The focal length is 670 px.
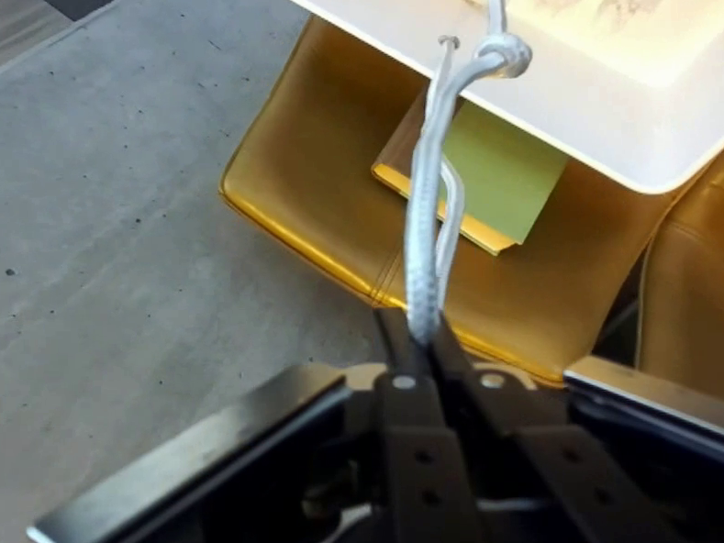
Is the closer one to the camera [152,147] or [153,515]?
[153,515]

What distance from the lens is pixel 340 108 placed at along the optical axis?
661mm

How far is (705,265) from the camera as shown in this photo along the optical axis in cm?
72.3

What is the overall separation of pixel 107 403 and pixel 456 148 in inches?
15.06

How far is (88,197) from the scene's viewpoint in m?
0.667

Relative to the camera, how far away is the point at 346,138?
0.646m

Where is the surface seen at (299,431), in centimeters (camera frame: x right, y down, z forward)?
(-1.1, 2.7, 11.2)

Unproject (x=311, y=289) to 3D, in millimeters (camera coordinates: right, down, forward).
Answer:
(-57, 20, 749)

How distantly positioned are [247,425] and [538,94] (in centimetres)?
56.0

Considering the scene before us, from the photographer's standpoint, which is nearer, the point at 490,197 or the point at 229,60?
the point at 490,197

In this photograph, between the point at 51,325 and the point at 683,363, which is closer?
the point at 51,325

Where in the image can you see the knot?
(505,52)

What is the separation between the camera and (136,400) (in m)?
0.568

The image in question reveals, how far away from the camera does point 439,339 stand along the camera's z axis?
5.94 inches

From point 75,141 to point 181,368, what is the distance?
284 millimetres

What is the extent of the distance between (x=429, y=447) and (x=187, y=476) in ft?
0.117

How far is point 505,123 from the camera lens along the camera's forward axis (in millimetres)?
644

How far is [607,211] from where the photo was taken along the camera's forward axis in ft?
2.284
